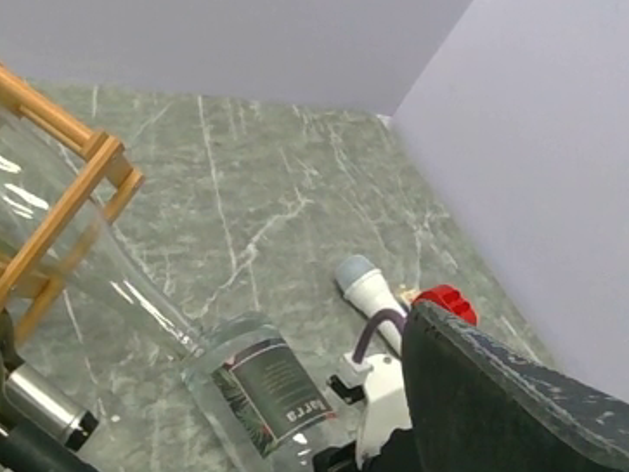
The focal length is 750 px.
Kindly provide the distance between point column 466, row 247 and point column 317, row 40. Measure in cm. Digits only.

34.8

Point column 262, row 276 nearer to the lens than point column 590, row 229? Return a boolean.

True

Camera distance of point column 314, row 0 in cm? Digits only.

97.2

